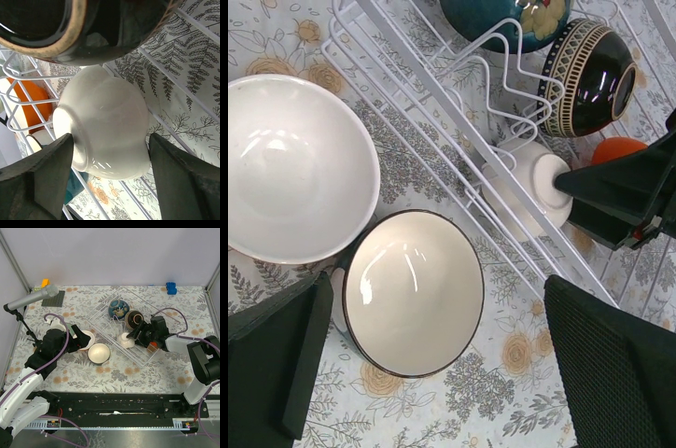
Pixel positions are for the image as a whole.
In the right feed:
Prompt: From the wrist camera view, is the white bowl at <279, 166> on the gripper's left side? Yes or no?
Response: yes

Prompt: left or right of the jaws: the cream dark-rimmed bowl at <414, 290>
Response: I'd say left.

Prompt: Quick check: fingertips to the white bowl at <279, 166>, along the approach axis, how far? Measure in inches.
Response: Looks like 5.3 in.

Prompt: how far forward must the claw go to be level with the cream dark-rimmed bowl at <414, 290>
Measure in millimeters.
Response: The cream dark-rimmed bowl at <414, 290>: 98 mm.

